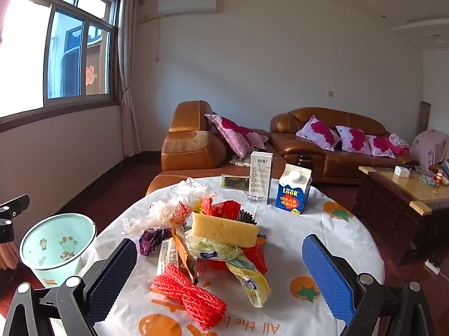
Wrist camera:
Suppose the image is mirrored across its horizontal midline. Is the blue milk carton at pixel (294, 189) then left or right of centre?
right

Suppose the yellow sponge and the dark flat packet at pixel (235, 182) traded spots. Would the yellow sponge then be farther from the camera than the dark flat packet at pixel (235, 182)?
yes

